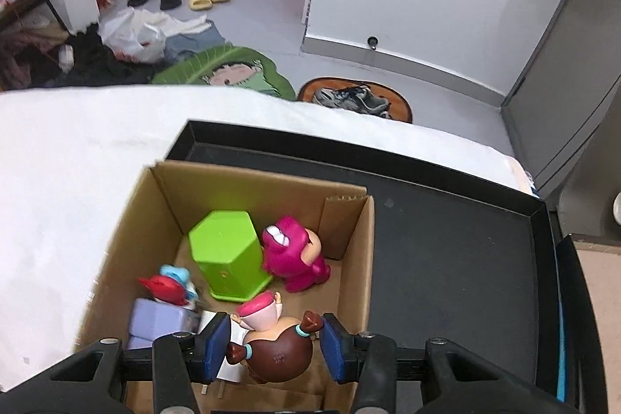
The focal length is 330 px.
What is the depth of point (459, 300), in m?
0.279
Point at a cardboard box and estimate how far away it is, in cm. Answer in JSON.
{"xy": [176, 194], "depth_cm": 24.0}
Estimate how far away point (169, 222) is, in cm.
25.1
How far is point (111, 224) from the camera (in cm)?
30.7
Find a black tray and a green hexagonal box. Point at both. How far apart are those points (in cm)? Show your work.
Black tray: at (464, 248), depth ≈ 30.1 cm
Green hexagonal box: at (225, 244), depth ≈ 22.9 cm
Gap in the image plane ≈ 22.9 cm
Depth gap = 30.1 - 22.9 = 7.2 cm
Distance = √(gap in the image plane² + depth gap²) = √(22.9² + 7.2²) = 24.0 cm
